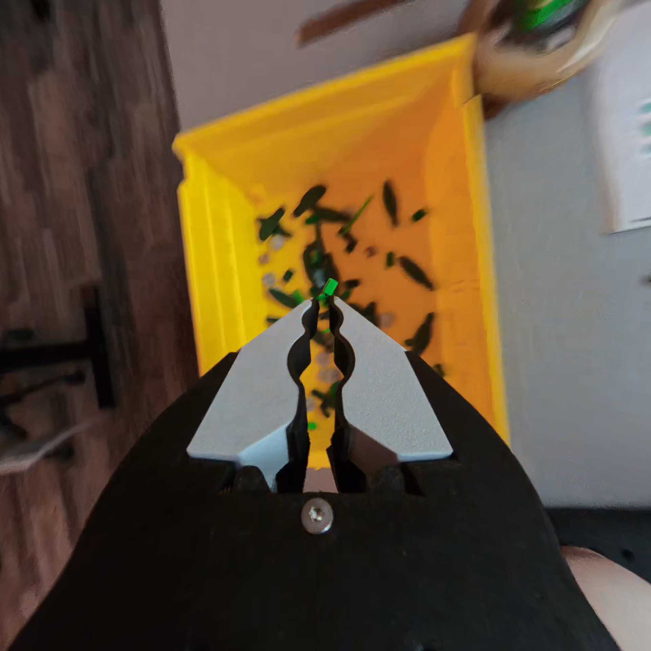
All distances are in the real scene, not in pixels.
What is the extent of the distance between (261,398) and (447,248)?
20.7 cm

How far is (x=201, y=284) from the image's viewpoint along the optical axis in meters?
0.23

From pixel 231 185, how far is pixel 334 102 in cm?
12.9

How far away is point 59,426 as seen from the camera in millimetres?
1382

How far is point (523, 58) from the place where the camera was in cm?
19.8

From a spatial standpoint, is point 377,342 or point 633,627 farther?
point 633,627

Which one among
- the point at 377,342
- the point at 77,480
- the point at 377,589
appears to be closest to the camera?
the point at 377,589

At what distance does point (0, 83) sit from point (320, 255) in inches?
89.00

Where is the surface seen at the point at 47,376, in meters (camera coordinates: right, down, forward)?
(-1.376, 0.255, 1.354)

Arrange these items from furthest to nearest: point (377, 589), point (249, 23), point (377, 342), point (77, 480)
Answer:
point (77, 480), point (249, 23), point (377, 342), point (377, 589)

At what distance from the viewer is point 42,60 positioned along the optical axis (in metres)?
1.30

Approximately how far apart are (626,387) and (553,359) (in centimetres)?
5.9

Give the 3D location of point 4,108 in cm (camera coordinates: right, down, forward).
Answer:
(-161.5, -109.2, 137.3)

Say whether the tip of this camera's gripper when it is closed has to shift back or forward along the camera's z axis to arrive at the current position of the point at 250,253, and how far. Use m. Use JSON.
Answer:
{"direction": "forward", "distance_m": 0.141}

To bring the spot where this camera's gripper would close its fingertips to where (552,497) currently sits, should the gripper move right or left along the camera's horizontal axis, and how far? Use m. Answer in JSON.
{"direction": "right", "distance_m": 0.214}

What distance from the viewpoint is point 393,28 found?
0.27 m

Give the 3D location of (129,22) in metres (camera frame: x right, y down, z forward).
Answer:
(-0.839, -1.296, 1.170)

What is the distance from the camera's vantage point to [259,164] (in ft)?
0.82

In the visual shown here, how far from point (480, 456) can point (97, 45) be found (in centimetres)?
201.4

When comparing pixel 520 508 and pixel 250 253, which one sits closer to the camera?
pixel 520 508

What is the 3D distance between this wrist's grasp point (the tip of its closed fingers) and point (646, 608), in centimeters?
34.7

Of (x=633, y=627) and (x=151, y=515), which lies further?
(x=633, y=627)

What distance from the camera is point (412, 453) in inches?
2.53

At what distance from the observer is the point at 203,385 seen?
83mm

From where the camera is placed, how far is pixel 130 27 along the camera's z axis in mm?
1170

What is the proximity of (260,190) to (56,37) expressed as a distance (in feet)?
6.39

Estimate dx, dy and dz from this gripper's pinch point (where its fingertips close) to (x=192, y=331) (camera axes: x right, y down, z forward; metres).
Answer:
(-0.573, 0.041, 1.024)
